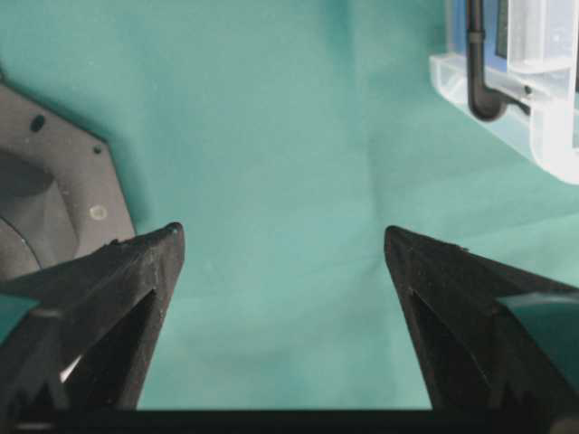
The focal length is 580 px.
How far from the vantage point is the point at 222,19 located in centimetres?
37.5

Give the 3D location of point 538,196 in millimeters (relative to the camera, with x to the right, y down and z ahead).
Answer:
(210, -13, 466)

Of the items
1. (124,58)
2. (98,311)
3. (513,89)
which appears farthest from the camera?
(124,58)

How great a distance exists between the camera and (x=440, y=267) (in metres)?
0.120

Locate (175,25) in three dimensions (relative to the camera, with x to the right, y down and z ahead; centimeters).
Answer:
(-6.8, -12.1, 37.2)

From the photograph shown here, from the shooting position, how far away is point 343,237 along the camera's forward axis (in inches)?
18.01

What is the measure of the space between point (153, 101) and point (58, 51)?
0.067 m

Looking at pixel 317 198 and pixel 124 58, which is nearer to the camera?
pixel 124 58

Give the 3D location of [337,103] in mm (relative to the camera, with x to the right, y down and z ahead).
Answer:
(41, -78, 409)

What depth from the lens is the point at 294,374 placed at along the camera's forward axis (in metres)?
0.513

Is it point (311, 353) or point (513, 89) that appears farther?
point (311, 353)

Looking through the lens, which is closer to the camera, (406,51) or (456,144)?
(406,51)

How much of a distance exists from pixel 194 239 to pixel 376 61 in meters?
0.187

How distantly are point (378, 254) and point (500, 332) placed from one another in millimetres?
380

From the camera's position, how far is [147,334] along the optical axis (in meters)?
0.138

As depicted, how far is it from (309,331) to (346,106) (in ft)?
0.648

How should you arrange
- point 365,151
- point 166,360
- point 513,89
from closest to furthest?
point 513,89 < point 365,151 < point 166,360

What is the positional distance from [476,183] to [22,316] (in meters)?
0.410

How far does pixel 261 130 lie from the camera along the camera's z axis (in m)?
0.410

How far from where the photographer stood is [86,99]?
1.262ft

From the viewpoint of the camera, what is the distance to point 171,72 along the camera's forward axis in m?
0.385

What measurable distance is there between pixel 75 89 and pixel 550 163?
0.291 meters

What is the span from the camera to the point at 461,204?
0.459 meters
